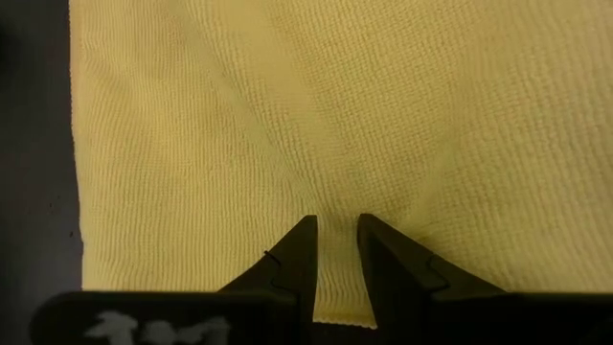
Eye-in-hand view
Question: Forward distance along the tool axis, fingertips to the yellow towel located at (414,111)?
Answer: Around 1.4 centimetres.

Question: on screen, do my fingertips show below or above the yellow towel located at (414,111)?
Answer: Below.

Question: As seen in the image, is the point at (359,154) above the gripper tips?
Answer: Yes.

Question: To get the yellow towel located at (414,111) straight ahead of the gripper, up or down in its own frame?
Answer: Up.

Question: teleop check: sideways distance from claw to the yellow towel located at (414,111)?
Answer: 2.7 centimetres to the right.

